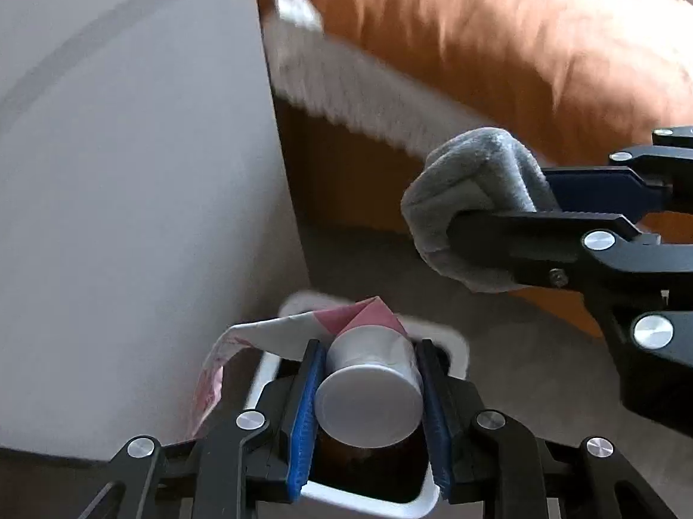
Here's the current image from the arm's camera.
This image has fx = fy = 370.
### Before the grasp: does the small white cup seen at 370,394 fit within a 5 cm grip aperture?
Yes.

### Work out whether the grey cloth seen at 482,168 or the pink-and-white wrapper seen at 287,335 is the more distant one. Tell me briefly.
Farther: the pink-and-white wrapper

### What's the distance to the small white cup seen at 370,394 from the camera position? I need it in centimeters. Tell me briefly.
That's 9.0 cm.

